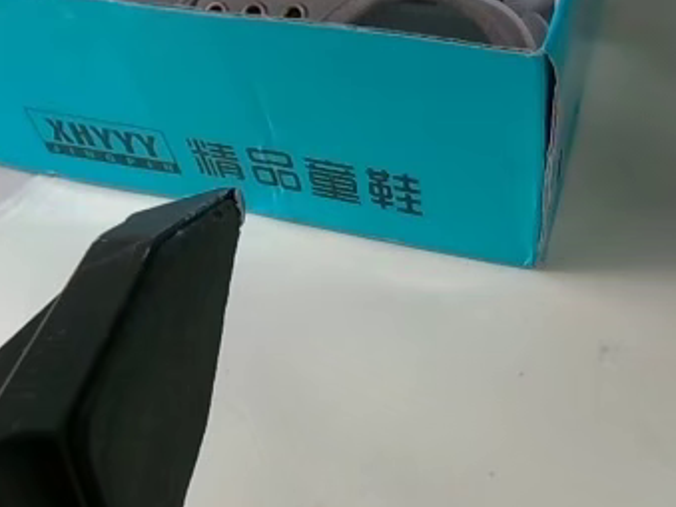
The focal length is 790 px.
[request] how far away is the surface at (383, 88) from the camera in this shot
[reply] about 17.9 cm
[request] Quick one: the surface at (188, 392) or the surface at (463, 128), which is farther out from the camera?
[reply] the surface at (463, 128)
[request] Range to the surface at (655, 448)?
[reply] about 17.4 cm
[request] How much distance separates the camera from the surface at (80, 6)?
[reply] about 19.7 cm
[request] Give me the range from the camera to the surface at (433, 238).
[reply] about 21.7 cm
[request] How far back from the lens is the surface at (655, 392)?
[reply] about 18.3 cm
[request] I need the actual distance from the surface at (383, 88) to the surface at (80, 6), not the on-screen one.
[reply] about 7.9 cm
